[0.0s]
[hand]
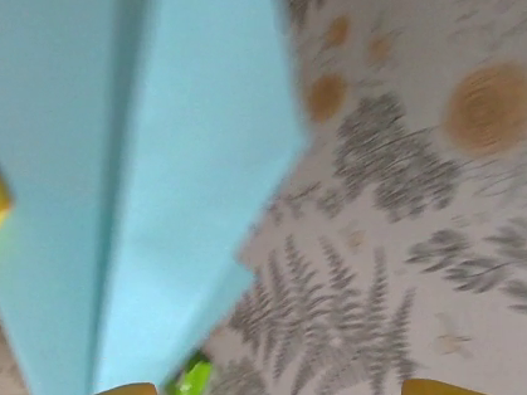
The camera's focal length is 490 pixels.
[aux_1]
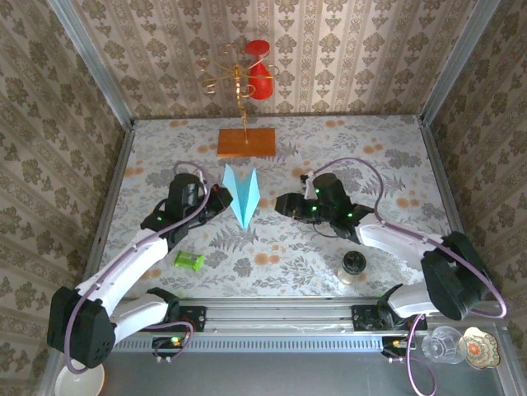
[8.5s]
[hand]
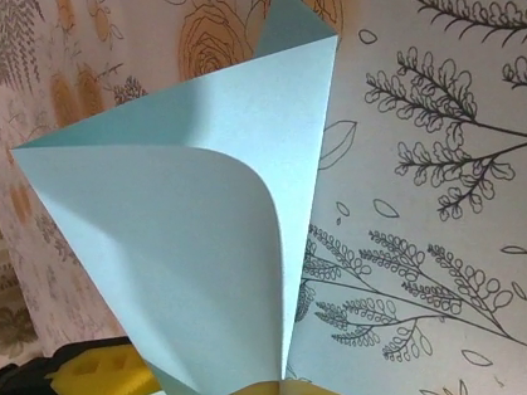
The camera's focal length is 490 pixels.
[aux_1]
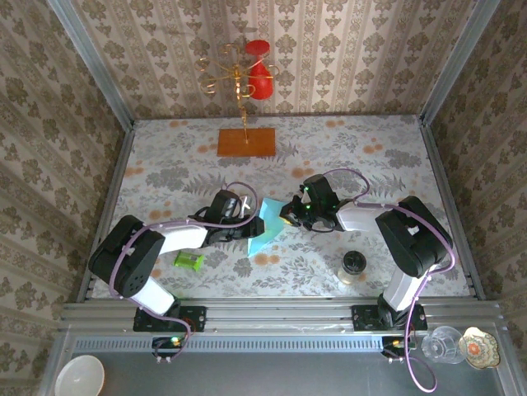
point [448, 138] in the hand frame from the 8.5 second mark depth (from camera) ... 9 cm
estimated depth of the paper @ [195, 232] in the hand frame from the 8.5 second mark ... 11 cm
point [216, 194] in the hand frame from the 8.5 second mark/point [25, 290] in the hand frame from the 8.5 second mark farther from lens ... Point [25, 290] in the hand frame from the 8.5 second mark
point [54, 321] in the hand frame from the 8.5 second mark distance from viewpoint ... 47 cm
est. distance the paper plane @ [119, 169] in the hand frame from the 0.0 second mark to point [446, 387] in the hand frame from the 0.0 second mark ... 13 cm
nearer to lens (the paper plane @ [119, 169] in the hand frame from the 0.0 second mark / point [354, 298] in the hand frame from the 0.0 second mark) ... The paper plane @ [119, 169] in the hand frame from the 0.0 second mark
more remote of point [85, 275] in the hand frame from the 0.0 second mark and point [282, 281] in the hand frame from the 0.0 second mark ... Point [282, 281] in the hand frame from the 0.0 second mark
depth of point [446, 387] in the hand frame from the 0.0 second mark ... 8 cm
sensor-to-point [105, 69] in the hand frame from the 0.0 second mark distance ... 17 cm
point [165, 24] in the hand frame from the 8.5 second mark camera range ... 16 cm
